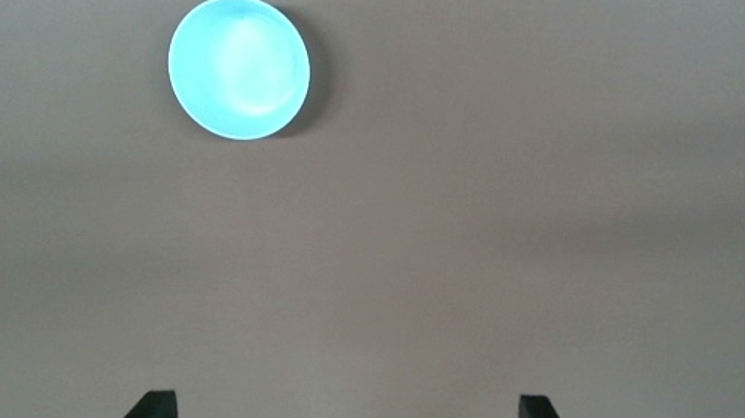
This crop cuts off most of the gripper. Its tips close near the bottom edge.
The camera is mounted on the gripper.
- Along the approach axis only, how far from the fingertips to the blue bowl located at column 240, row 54, in centimetres? Tell me briefly.
- The blue bowl: 38.4 cm.
- How far laterally do the gripper fingers have to travel to be aligned with the blue bowl, in centimetres? Tell me briefly.
- Probably 12.3 cm left.
- vertical offset of the blue bowl from the tool axis in the tool frame, in centimetres? Answer in a sentence.
- Nudge it 14.5 cm up.
